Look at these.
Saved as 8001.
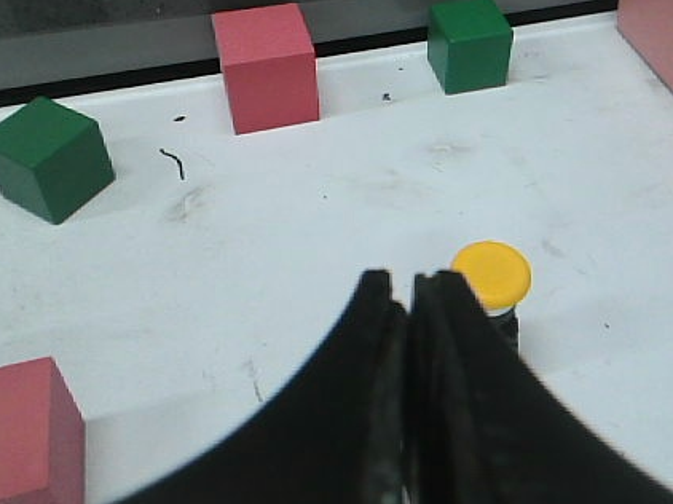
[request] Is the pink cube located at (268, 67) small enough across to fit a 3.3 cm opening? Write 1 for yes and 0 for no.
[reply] 0
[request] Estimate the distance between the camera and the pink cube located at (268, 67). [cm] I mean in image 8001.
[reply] Somewhere near 50.8 cm.
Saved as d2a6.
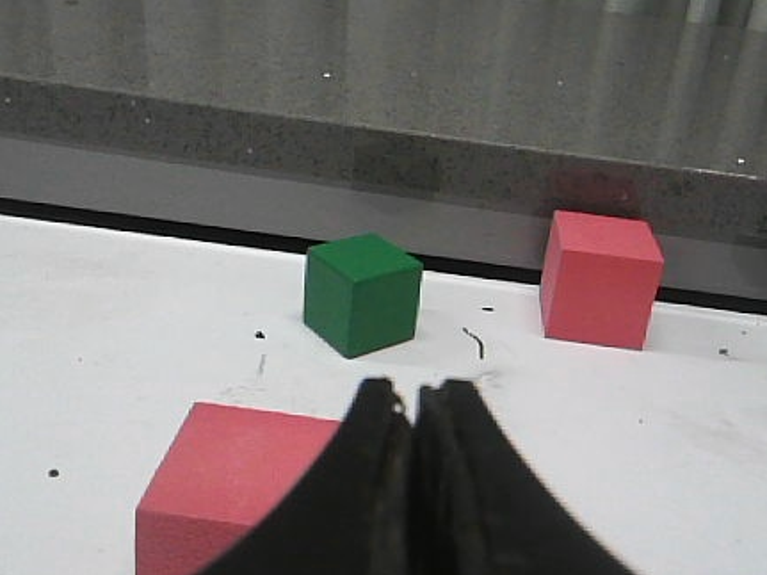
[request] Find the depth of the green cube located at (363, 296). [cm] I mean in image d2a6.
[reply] That's 46.8 cm.
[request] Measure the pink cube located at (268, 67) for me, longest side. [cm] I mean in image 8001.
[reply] I'd say 8.5 cm.
